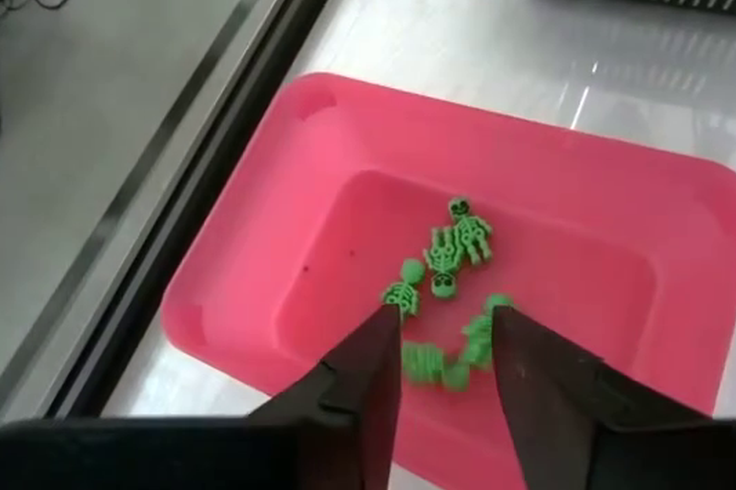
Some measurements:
The pink bin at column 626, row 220: how far above or below the gripper axis, as the wrist camera sees it? Use millimeters. Move 2 mm up.
Side offset from my fingertips to the pink bin? Use millimeters. For the pink bin: 81 mm to the right.
At what distance from the camera does the pink bin appear? Use millimeters. 187 mm or so.
